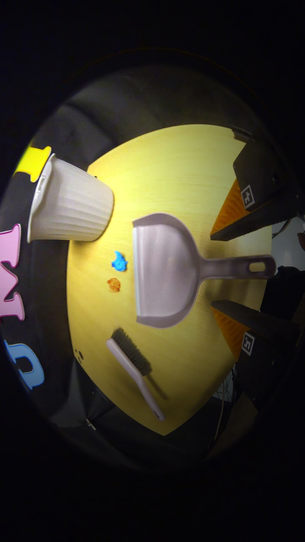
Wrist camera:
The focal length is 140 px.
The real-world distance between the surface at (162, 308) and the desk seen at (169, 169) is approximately 28.9 cm.
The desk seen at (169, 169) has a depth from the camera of 22.9 cm.
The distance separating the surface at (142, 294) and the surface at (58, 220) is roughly 24.9 cm.
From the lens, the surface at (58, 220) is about 18.9 cm away.
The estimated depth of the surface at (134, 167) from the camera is 27.5 cm.
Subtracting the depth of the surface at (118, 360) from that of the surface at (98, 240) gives 10.2 cm.
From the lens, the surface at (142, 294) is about 26.3 cm away.
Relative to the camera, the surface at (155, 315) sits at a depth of 25.6 cm.
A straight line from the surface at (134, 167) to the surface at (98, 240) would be 23.7 cm long.
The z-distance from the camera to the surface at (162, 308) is 25.0 cm.
